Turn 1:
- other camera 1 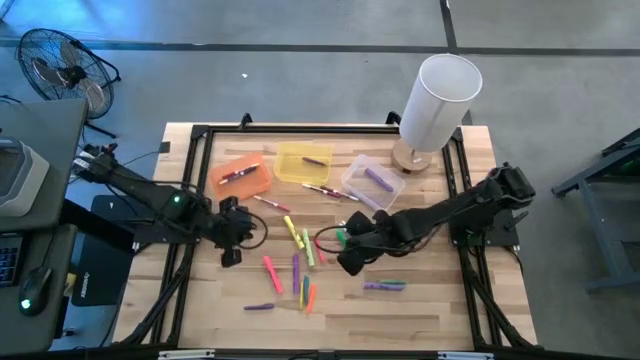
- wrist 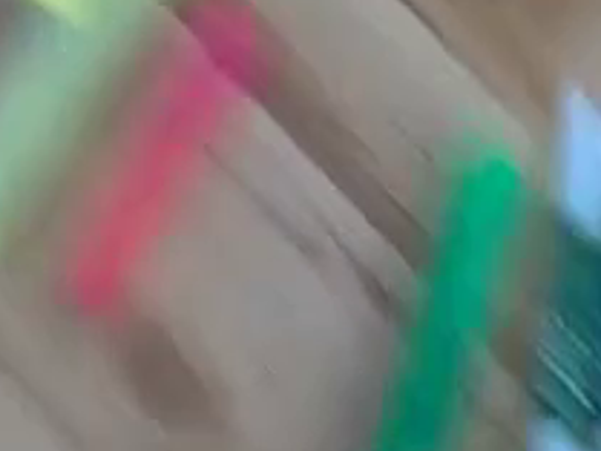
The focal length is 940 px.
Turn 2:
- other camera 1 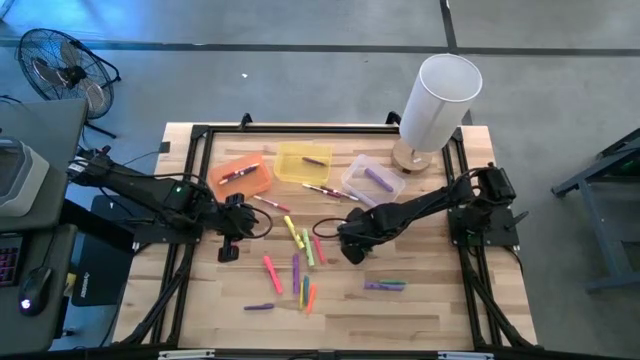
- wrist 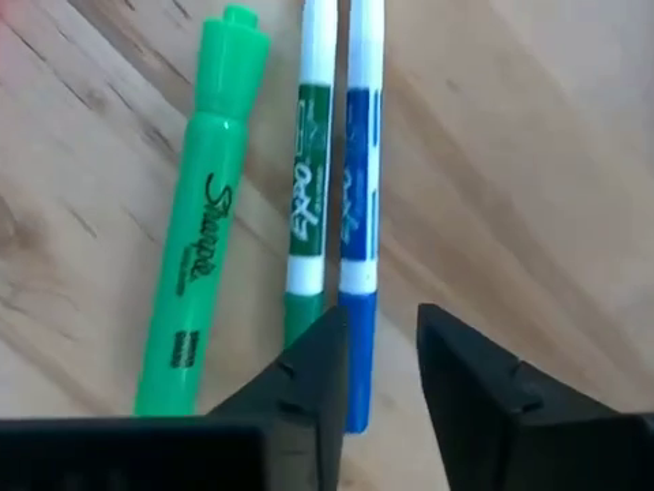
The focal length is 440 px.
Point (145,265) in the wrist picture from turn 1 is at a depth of 9 inches.
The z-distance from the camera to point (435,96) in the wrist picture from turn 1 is 9 inches.
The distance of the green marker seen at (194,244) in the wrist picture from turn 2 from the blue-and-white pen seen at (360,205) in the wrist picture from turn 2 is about 2 inches.
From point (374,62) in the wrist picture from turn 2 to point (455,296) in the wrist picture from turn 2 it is 3 inches.
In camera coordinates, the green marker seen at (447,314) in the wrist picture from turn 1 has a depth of 8 inches.
